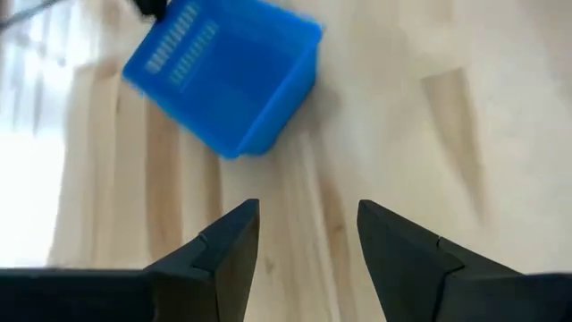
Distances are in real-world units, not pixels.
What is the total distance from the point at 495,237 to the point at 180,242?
0.832 feet

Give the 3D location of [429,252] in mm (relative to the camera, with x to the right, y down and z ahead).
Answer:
(32, 20, 65)

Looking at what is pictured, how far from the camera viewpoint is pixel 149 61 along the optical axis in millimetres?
266

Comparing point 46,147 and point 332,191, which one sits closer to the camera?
point 332,191

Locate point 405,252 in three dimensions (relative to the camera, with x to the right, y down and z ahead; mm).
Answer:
(29, 22, 72)

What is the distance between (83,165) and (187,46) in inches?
7.44

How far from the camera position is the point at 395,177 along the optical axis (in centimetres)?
22.1

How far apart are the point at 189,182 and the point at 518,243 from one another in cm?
26.6

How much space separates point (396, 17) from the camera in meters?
0.251

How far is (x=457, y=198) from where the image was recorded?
0.204 metres

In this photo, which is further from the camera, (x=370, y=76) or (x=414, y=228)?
(x=370, y=76)

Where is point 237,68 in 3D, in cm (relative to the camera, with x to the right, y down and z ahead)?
(-5.1, -9.5, 29.0)

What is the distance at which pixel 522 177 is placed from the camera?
0.637 feet

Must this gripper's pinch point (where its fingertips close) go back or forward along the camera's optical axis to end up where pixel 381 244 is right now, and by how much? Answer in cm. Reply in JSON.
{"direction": "back", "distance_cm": 2.5}

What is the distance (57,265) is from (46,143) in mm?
157

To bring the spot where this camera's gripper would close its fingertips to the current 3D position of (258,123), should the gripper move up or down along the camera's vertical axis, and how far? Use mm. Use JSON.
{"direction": "up", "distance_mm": 48}

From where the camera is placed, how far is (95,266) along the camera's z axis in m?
0.296

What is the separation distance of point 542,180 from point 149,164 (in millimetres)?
335

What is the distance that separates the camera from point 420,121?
225 millimetres

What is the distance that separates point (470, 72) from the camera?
0.221 metres

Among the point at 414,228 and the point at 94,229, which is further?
the point at 94,229

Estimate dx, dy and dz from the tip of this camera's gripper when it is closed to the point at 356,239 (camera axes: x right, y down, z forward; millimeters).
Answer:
(42, 39, 111)

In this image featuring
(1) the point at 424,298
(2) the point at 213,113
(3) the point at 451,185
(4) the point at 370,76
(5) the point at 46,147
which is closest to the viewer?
(1) the point at 424,298

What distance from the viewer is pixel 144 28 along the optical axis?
0.357 m

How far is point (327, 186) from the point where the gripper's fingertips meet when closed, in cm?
13.0

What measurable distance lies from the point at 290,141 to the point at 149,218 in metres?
0.161

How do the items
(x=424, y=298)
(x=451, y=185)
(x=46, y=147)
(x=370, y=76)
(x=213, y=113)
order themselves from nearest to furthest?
1. (x=424, y=298)
2. (x=451, y=185)
3. (x=370, y=76)
4. (x=213, y=113)
5. (x=46, y=147)
